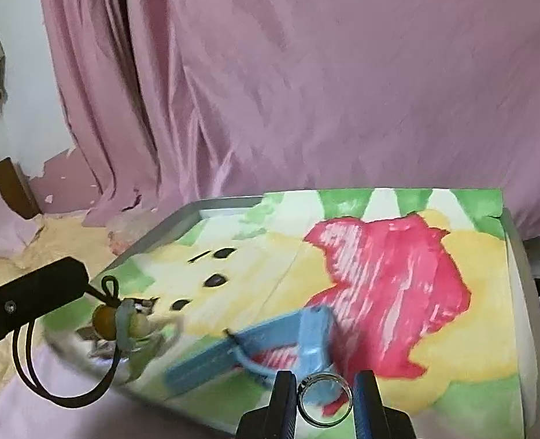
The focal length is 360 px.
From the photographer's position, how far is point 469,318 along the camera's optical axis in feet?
0.66

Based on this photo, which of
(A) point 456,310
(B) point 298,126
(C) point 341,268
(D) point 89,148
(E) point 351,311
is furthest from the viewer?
(D) point 89,148

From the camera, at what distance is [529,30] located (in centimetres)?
61.5

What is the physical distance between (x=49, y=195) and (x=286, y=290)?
2.31m

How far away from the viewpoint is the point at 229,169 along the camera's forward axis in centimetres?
94.0

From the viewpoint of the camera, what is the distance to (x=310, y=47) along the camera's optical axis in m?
0.86

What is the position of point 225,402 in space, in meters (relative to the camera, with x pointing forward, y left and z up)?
(0.188, 0.029, -0.105)

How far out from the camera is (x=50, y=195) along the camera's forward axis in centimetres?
203.9

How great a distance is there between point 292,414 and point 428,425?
96mm

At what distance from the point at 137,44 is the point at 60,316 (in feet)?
3.34

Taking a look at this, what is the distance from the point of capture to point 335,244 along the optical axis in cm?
31.6

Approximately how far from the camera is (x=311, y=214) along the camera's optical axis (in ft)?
1.16

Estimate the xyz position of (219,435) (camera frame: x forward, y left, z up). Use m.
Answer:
(0.170, 0.032, -0.117)

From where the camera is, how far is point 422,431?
0.454 feet

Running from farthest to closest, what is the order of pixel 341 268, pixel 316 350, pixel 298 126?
pixel 298 126, pixel 341 268, pixel 316 350

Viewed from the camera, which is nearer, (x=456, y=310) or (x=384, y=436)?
(x=384, y=436)

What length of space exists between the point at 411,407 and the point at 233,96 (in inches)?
36.40

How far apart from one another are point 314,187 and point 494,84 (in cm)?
55.2

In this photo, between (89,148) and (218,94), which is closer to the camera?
(218,94)

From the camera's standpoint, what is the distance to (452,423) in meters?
0.14

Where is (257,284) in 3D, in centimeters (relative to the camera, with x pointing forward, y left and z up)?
(29.3, 1.1, -5.4)

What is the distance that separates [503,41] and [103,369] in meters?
0.98

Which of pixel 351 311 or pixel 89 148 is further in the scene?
pixel 89 148
